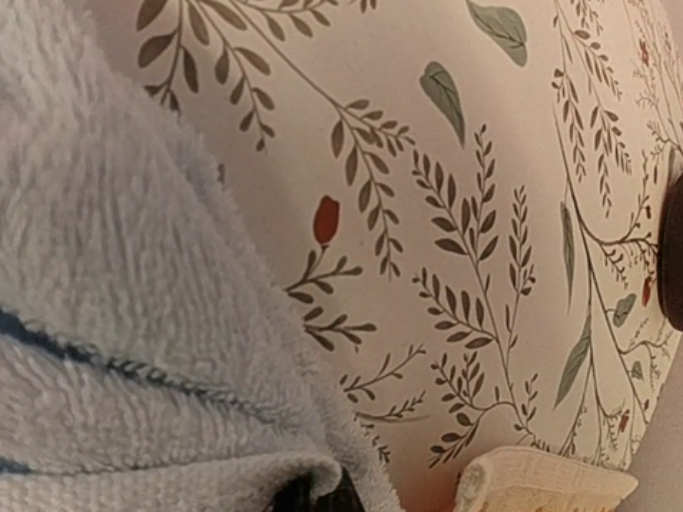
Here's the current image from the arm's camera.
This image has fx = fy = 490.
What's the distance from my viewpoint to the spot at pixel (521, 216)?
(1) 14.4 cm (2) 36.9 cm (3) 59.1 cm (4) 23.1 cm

(1)

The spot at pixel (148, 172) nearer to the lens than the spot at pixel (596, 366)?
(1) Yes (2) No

(1)

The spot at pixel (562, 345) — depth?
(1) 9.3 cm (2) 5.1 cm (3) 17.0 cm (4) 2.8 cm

(3)

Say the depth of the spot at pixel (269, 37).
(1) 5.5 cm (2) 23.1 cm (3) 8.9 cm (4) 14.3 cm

(3)

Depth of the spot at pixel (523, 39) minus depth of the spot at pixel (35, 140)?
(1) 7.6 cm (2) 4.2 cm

(1)

